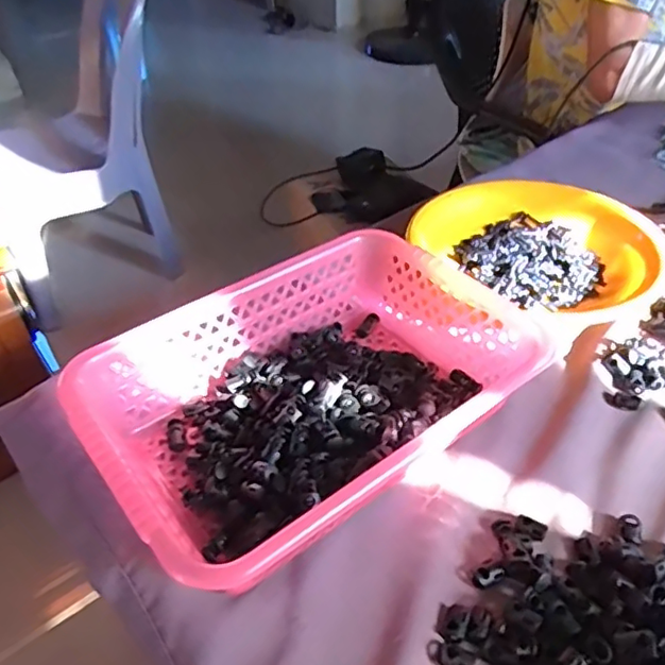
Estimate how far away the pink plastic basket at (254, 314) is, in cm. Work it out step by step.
Edges: (134, 530), (480, 285)
Actual span ≈ 31.3 cm
Apparent span = √((480 - 134)² + (530 - 285)²) = 424 px
Focal length ≈ 620 px
Depth = focal length × actual span / apparent span = 620 × 31.3 / 424 = 45.8 cm
